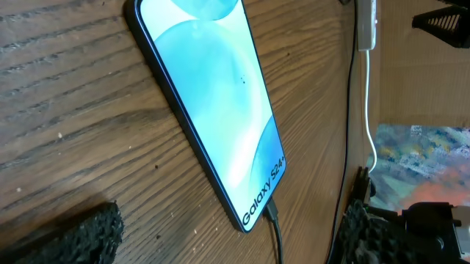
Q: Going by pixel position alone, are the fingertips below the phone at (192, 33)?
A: yes
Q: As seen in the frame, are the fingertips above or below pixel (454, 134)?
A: below
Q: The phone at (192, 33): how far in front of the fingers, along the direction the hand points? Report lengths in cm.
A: approx. 5.1cm
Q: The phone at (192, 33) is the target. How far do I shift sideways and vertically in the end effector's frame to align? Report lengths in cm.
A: 2.0cm left, 6.5cm up
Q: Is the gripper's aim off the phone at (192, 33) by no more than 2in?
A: no
